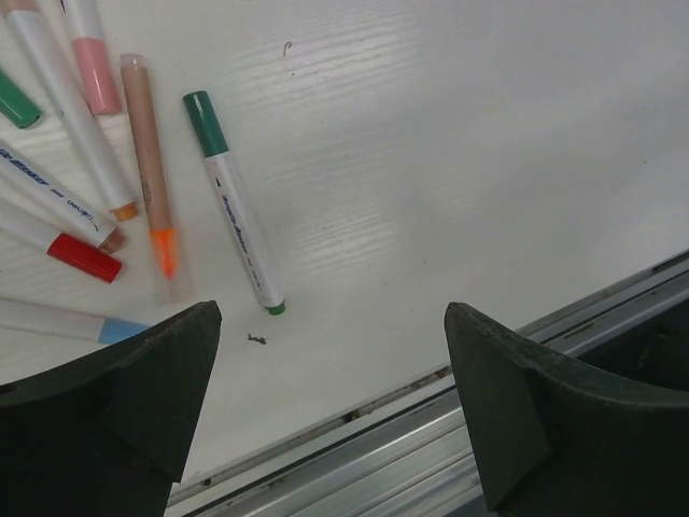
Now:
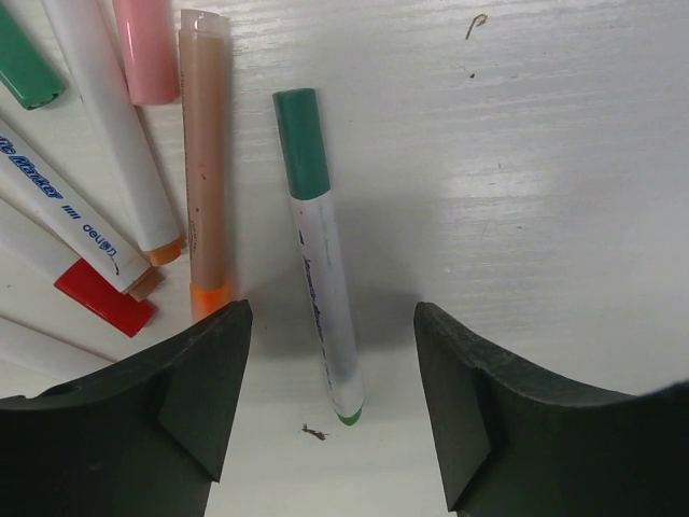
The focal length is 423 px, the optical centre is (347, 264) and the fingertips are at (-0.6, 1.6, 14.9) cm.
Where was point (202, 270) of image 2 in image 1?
[156, 215]
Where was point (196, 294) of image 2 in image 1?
[154, 235]
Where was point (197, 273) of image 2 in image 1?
[153, 218]
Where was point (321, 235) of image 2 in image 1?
[230, 177]
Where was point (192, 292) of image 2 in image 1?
[151, 235]
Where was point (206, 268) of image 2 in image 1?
[158, 213]
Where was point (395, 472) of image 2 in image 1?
[321, 351]
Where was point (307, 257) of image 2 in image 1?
[224, 194]
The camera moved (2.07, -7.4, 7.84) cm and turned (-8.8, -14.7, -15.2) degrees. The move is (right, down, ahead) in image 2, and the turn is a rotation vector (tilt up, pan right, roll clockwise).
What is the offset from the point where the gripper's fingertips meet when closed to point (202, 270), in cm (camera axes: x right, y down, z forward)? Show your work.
Same point in image 1: (156, 215)
Lens distortion: small
Without the rotation = (156, 215) rotated by (8.8, 14.7, 15.2) degrees = (297, 121)
Shift in y = 121 − 270 = -149 px
Pixels from centre = 121 − 264 = -143 px
Depth = (focal length × move down − pixels from centre × move ahead) ÷ shift = (423 × (-7.4) − (-143) × 7.84) ÷ (-149) = (-3130.2 − (-1121.12)) ÷ (-149) = -2009.08 ÷ (-149) = 13.5 cm
Right of the camera = (x − centre x) × depth ÷ focal length = (202 − 347) × 13.5 ÷ 423 = -4.6 cm
Down from the camera = (y − centre y) × depth ÷ focal length = (270 − 264) × 13.5 ÷ 423 = 0.2 cm
Offset = (right, down, depth) − fingertips = (-4.6, 0.2, 13.5) − (-0.6, 1.6, 14.9) = (-4.0, -1.4, -1.4) cm
If I closed now, would that point be between the fingertips? no
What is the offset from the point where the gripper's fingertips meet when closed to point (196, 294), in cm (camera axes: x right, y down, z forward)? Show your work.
Same point in image 1: (154, 235)
Lens distortion: small
Without the rotation = (154, 235) rotated by (8.8, 14.7, 15.2) degrees = (291, 140)
Shift in y = 140 − 294 = -154 px
Pixels from centre = 140 − 264 = -124 px
Depth = (focal length × move down − pixels from centre × move ahead) ÷ shift = (423 × (-7.4) − (-124) × 7.84) ÷ (-154) = (-3130.2 − (-972.16)) ÷ (-154) = -2158.04 ÷ (-154) = 14.0 cm
Right of the camera = (x − centre x) × depth ÷ focal length = (196 − 347) × 14.0 ÷ 423 = -5.0 cm
Down from the camera = (y − centre y) × depth ÷ focal length = (294 − 264) × 14.0 ÷ 423 = 1.0 cm
Offset = (right, down, depth) − fingertips = (-5.0, 1.0, 14.0) − (-0.6, 1.6, 14.9) = (-4.4, -0.6, -0.9) cm
If I closed now, would that point be between the fingertips? maybe
